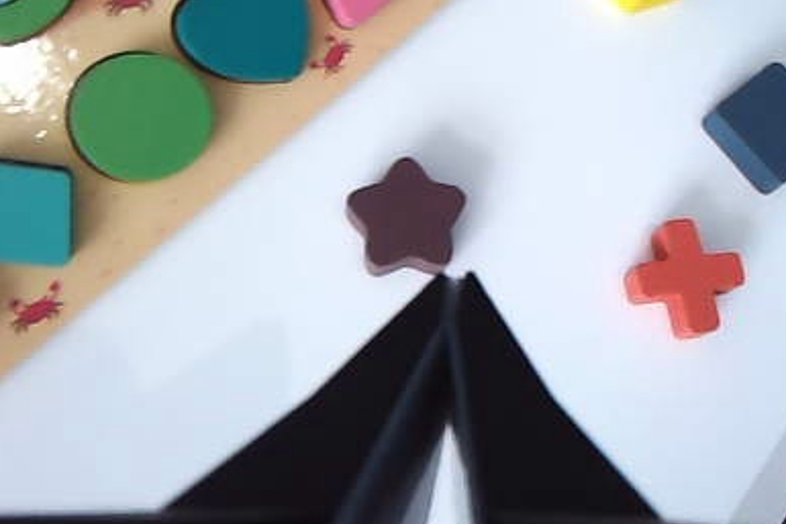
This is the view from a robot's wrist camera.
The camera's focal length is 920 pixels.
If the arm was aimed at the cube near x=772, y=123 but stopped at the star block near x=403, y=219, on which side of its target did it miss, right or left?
Left
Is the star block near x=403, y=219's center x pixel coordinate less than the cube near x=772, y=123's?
Yes
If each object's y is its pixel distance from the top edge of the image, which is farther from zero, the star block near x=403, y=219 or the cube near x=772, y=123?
The star block
